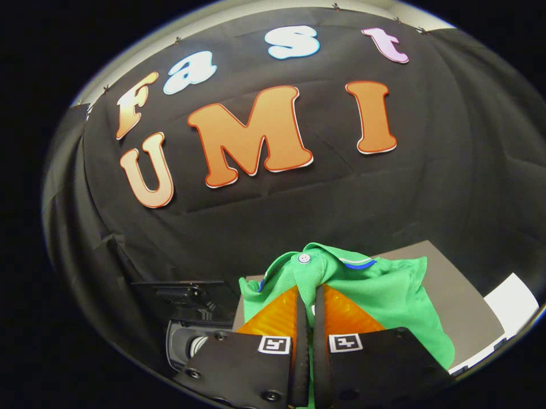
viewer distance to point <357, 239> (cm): 69.1
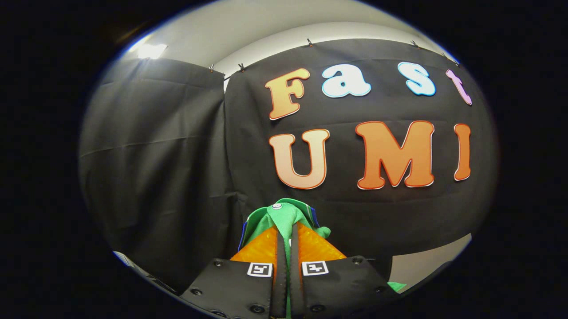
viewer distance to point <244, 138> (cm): 83.1
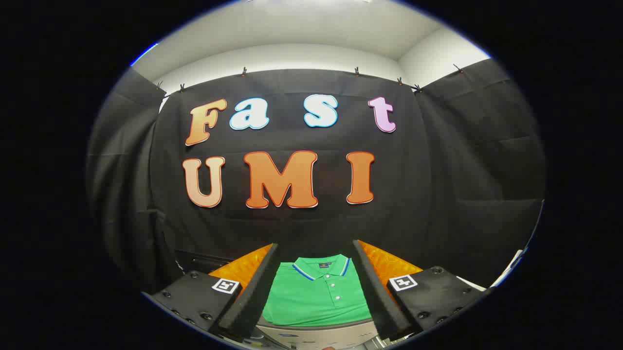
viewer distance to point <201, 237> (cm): 73.1
